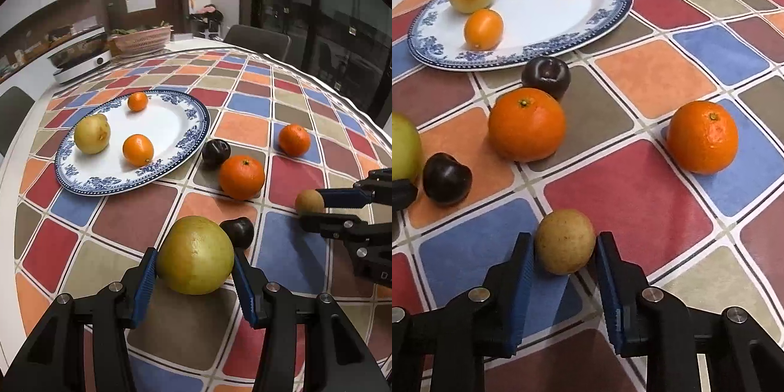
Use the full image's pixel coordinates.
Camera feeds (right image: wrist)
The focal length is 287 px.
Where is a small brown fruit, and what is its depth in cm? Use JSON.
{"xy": [565, 247], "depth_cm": 10.8}
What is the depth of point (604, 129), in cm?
16.7
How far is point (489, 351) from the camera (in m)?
0.061
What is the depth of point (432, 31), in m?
0.229
